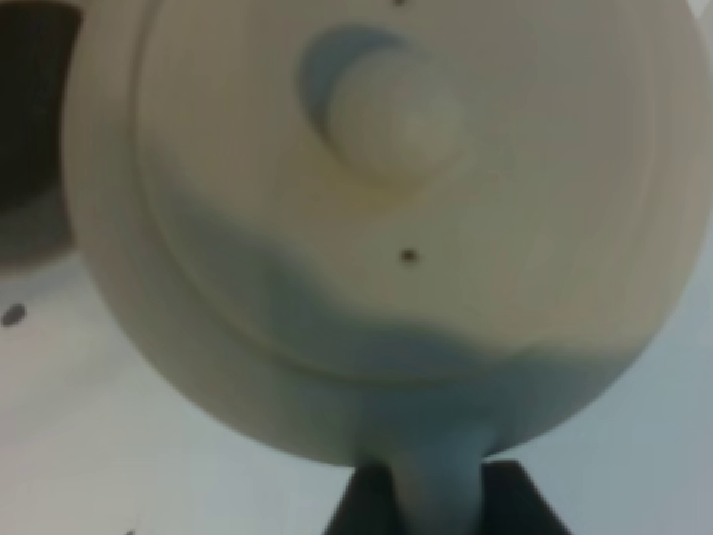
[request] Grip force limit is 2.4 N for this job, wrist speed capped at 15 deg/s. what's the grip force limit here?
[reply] 2.4 N
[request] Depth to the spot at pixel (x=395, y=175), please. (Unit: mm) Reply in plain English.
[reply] The picture puts the spot at pixel (x=395, y=175) at a depth of 119 millimetres.
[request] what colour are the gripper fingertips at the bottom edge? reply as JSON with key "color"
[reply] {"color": "black"}
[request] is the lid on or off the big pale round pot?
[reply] The lid is on, seated over the top of the pot.
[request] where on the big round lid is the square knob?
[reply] The knob in the middle of the lid is round, not square.
